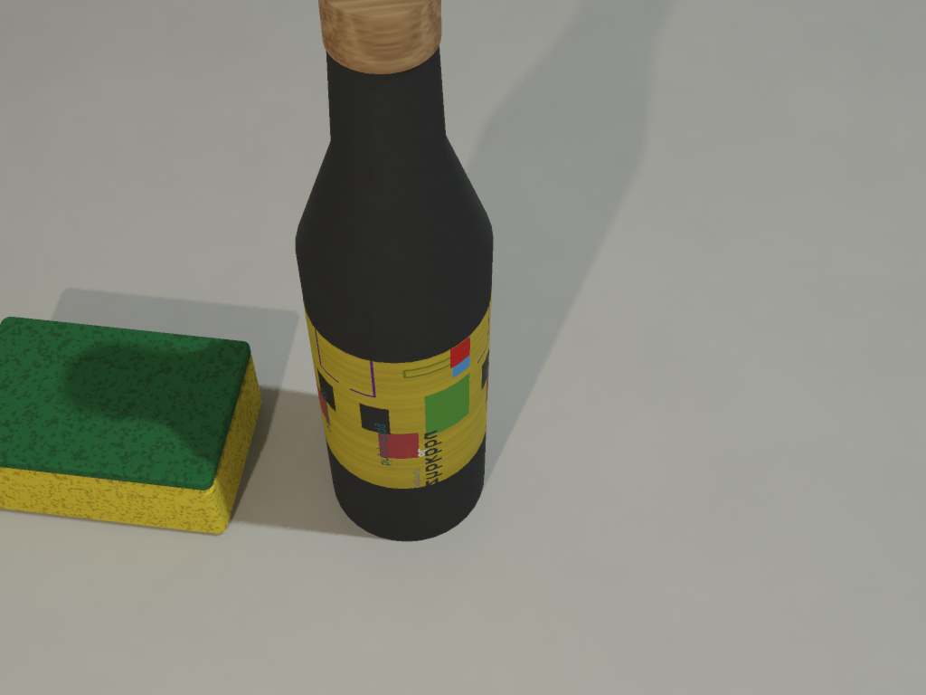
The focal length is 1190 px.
<question>Depth difference? pixel 119,37 vs. the bottle @ 396,279. Tell me briefly.</question>
<answer>Pixel 119,37 sits 295 millimeters further back.</answer>
<question>distance camera the sponge @ 124,423
Tell me briefly.</question>
<answer>About 436 millimeters from the camera.</answer>
<question>Could you estimate how far pixel 323,522 is from the camera? Tell me briefly.</question>
<answer>Its depth is about 457 millimeters.</answer>
<question>How far apart, point to point, are the bottle @ 396,279 and pixel 101,407? Tell me briefly.</question>
<answer>About 162 millimeters apart.</answer>
<question>pixel 51,433 further than 700 millimeters from cam
True or false?</question>
<answer>false</answer>
